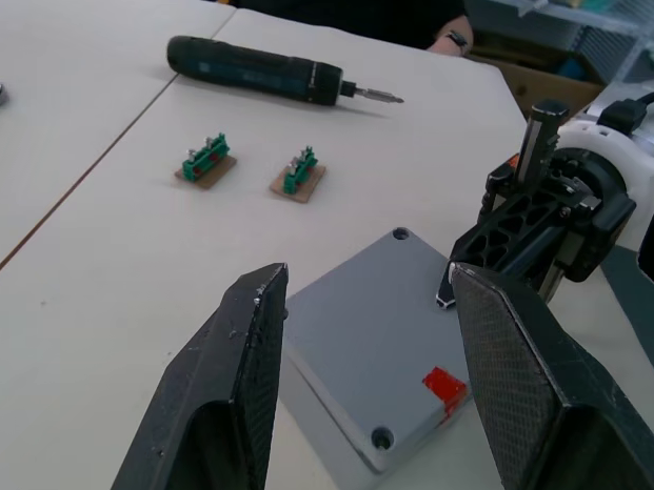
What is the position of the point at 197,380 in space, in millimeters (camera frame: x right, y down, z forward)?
(-19, 20, 61)

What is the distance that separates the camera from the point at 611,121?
207 millimetres

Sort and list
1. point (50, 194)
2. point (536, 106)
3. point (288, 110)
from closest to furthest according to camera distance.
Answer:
point (536, 106) → point (50, 194) → point (288, 110)

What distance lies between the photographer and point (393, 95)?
1.582 ft

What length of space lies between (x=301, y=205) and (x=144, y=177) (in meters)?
0.12

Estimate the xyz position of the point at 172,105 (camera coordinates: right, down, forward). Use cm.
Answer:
(-14.2, -12.8, 37.8)

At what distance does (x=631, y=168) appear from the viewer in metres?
0.19

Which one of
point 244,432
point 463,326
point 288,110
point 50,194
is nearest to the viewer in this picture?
point 244,432

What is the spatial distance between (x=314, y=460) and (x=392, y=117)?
35.7cm

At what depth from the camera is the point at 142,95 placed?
1.258 feet

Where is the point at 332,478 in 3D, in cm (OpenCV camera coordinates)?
(0.2, 10.6, 18.7)

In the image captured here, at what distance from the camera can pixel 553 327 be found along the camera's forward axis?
0.221 feet

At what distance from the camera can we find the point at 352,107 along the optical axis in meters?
0.44

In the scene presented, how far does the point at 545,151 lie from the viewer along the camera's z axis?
0.18 m

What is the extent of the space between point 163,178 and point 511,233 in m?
0.24

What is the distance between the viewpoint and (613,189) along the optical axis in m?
0.18

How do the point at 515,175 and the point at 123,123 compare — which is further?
the point at 123,123

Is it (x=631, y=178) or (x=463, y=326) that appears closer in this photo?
(x=463, y=326)

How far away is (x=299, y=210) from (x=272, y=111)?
0.14 metres

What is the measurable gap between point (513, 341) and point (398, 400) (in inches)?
3.49

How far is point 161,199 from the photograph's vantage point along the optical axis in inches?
11.46

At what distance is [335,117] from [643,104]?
0.880 feet

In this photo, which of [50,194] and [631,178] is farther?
[50,194]
